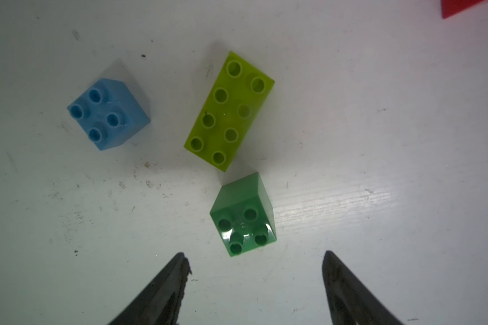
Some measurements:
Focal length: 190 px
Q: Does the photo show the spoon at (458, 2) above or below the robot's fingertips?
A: Above
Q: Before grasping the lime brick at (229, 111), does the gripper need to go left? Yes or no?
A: Yes
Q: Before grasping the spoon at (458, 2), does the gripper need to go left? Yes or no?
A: No
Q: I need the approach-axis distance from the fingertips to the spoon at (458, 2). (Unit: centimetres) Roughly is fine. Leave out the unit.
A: 7
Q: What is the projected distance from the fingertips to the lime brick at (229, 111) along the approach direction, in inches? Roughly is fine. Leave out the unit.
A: 2
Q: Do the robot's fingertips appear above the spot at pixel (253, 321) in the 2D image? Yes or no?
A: Yes
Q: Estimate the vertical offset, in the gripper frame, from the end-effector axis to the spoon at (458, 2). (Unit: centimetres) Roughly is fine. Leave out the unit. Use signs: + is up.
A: 11
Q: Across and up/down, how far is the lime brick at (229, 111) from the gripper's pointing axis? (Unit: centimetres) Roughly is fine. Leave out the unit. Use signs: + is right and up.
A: -2, 6
